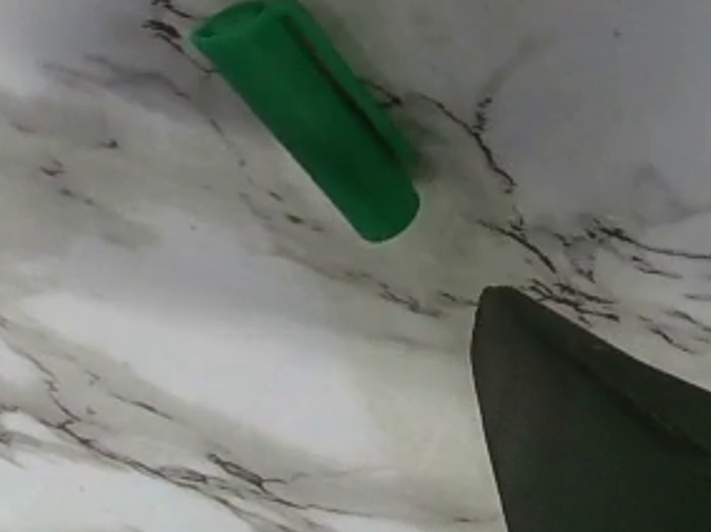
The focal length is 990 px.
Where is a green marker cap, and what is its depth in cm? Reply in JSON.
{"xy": [265, 46], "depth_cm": 13.3}
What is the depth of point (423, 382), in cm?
18.2
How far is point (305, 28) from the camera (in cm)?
13.6
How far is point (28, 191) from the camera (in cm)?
18.1
